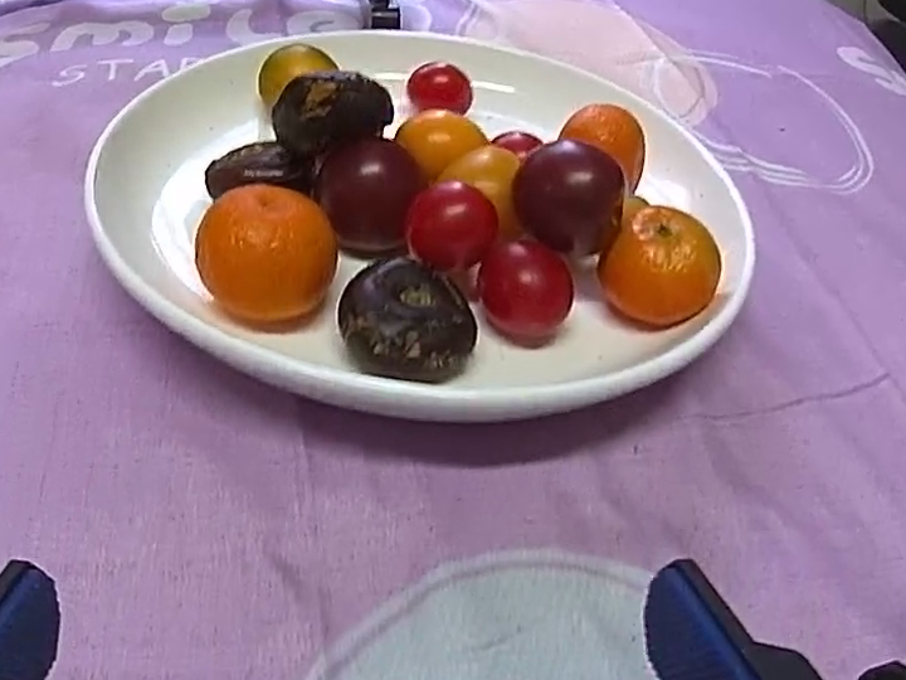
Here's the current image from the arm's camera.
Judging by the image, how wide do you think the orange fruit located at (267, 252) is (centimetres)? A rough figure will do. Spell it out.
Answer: four centimetres
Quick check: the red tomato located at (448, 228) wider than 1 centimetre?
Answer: yes
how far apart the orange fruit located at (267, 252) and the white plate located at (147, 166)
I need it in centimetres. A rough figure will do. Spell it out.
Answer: ten centimetres
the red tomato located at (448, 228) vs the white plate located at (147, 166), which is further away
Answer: the white plate
